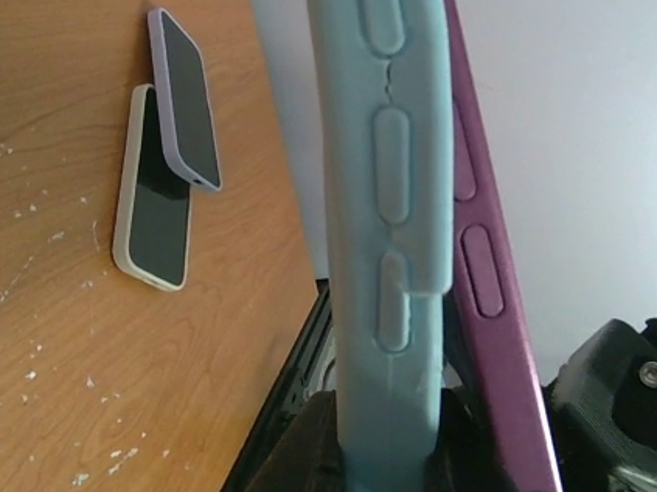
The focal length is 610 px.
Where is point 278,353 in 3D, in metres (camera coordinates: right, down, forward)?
(-0.054, 0.119, 0.694)

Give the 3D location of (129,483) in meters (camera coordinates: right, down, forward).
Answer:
(-0.127, 0.152, 0.408)

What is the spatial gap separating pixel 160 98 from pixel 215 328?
20.6cm

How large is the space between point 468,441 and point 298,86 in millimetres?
769

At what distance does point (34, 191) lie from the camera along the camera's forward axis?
35.4 cm

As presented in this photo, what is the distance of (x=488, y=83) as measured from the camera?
761 mm

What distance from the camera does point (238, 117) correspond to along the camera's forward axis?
0.66 m

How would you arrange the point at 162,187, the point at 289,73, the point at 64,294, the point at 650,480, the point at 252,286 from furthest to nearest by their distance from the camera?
1. the point at 289,73
2. the point at 252,286
3. the point at 162,187
4. the point at 64,294
5. the point at 650,480

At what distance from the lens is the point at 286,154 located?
0.81m

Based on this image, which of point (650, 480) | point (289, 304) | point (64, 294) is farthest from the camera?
point (289, 304)

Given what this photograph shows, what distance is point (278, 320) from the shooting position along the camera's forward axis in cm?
70.6

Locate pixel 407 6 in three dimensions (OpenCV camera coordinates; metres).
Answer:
(0.007, -0.022, 0.055)

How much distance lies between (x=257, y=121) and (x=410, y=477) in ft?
2.20

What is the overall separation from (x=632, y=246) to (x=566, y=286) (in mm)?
104

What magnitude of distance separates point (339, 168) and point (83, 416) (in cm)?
35.9

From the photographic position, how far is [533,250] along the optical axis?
0.82m

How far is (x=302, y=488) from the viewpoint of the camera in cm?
6.5

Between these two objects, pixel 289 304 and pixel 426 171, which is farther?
pixel 289 304

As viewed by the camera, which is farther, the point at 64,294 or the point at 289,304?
the point at 289,304

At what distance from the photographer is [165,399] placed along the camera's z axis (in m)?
0.46

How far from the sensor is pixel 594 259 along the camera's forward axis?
31.91 inches

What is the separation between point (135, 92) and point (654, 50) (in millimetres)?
610

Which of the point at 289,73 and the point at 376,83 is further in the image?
the point at 289,73
